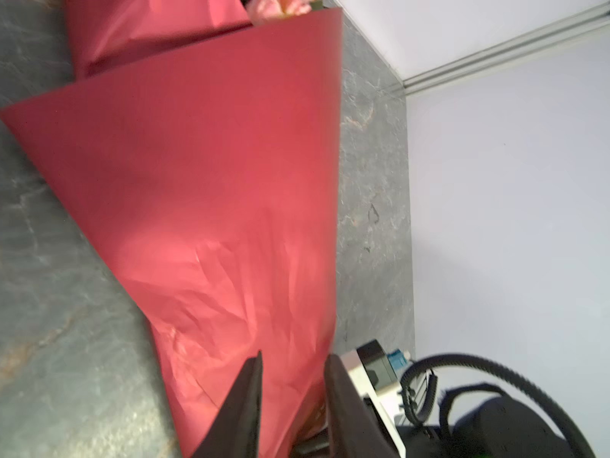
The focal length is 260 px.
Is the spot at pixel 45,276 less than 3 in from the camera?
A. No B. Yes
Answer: A.
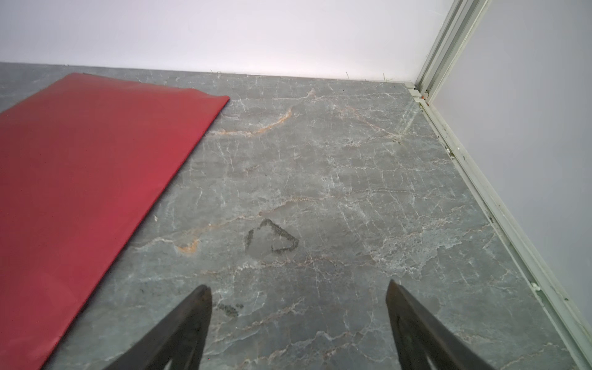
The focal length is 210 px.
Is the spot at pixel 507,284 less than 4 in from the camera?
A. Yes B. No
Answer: B.
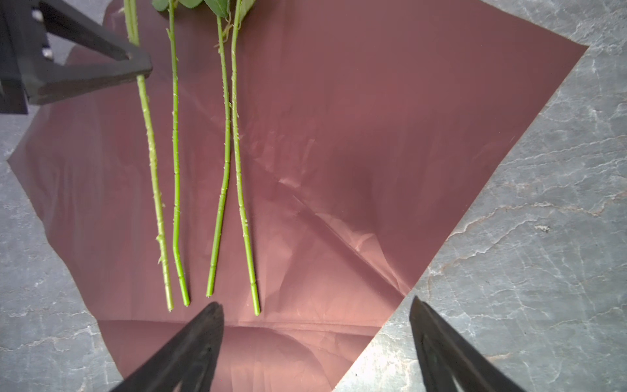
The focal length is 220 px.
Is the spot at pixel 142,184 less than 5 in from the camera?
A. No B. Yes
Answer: A.
